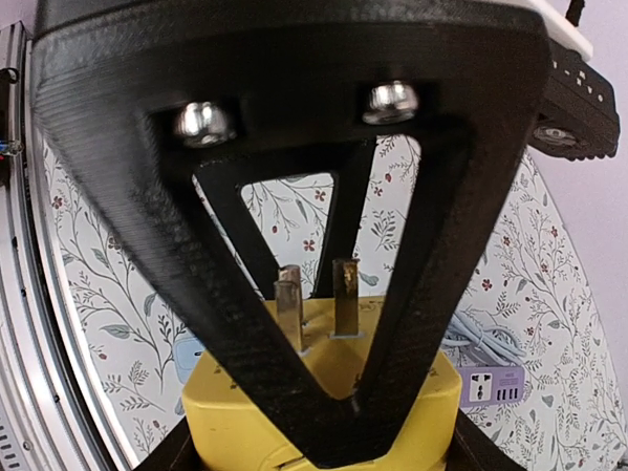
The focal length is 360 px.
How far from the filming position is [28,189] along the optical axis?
33.2cm

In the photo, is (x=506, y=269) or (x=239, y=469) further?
(x=506, y=269)

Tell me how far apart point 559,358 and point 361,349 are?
540 mm

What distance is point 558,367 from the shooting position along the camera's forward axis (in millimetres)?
437

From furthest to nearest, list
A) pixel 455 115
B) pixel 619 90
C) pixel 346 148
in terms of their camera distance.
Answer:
1. pixel 619 90
2. pixel 346 148
3. pixel 455 115

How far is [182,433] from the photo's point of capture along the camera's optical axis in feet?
0.238

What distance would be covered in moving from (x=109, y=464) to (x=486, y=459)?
1.275 ft

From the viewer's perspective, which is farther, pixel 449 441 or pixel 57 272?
pixel 57 272

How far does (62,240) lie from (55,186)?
69 millimetres

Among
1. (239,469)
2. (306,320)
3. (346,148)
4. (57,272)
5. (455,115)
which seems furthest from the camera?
(57,272)

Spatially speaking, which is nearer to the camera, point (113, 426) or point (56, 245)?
point (113, 426)

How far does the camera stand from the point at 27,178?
1.098 ft

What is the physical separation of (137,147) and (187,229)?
0.011 metres

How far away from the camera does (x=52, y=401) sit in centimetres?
28.0

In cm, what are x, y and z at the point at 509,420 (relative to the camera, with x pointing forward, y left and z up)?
(39.5, -26.6, -25.4)

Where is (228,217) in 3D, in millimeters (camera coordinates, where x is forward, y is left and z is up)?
(125, 31, 6)

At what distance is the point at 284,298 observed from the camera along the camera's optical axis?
0.087 metres

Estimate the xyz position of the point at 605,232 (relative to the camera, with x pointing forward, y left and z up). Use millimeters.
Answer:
(445, -471, 4)

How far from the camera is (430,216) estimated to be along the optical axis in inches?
1.86

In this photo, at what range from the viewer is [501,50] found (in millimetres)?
34

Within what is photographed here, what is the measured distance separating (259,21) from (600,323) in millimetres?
713

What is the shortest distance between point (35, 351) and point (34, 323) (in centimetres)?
3.1

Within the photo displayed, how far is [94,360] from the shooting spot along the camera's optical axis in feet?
1.006
